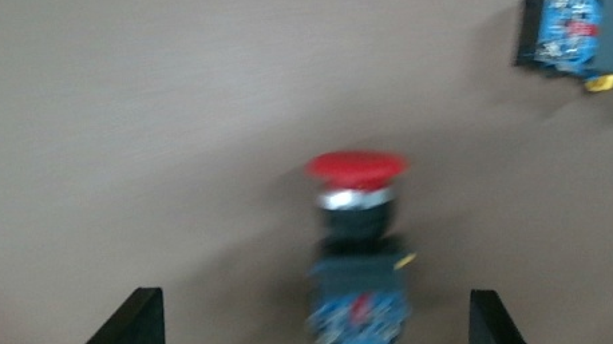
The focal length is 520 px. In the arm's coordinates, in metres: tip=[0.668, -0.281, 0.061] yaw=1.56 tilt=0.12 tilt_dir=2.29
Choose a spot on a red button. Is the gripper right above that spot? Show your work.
Red button: at (359, 261)
Going straight down, the gripper lands at: (315, 263)
Offset right in the picture ~ 0.017 m
Offset up in the picture ~ -0.001 m
Picture right, in the arm's axes = (cos(yaw), sin(yaw)) = (cos(1.56), sin(1.56)) = (0.011, 1.000)
Picture up, in the arm's axes = (-sin(yaw), cos(yaw)) = (-1.000, 0.011)
Move = offset right * picture right + offset up * picture up = 0.017 * (0.011, 1.000) + (-0.001) * (-1.000, 0.011) = (0.001, 0.017) m
Target = tip + move = (0.668, -0.281) + (0.001, 0.017) = (0.669, -0.264) m
Distance to move = sqrt(0.001**2 + 0.017**2) = 0.017 m
Lined up (within 0.02 m)? 0.017 < 0.02, so yes
